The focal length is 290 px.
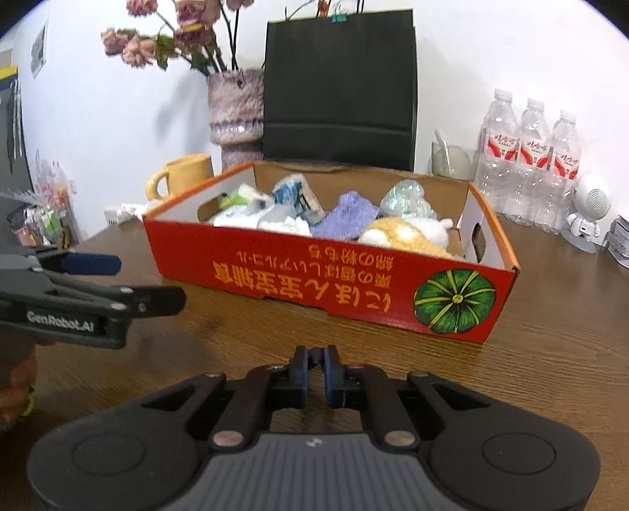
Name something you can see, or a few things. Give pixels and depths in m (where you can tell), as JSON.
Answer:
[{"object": "red box", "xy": [334, 283], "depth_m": 0.214}, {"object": "purple cloth", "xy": [346, 214]}, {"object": "plush toy", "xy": [405, 232], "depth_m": 0.234}]

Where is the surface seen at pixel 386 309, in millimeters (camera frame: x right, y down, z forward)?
(53, 20, 213)

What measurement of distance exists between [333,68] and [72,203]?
163.5 centimetres

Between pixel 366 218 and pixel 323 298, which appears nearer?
pixel 323 298

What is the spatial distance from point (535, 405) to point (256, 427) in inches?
7.84

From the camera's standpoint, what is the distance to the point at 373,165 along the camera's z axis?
420 millimetres

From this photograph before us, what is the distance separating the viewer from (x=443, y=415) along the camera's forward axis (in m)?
0.06

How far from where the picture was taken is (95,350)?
0.656 ft

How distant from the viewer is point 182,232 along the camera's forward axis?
9.29 inches

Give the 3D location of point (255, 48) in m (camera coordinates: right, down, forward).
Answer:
(-0.130, -0.505, 0.472)

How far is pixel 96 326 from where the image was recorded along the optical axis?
0.10 m

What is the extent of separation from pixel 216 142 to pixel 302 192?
0.28m

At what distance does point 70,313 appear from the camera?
9.1 centimetres

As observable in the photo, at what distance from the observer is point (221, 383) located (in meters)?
0.08

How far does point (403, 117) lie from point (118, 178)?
1.04 metres

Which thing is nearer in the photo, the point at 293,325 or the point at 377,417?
the point at 377,417

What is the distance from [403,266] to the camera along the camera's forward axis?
7.34 inches

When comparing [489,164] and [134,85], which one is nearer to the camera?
[489,164]
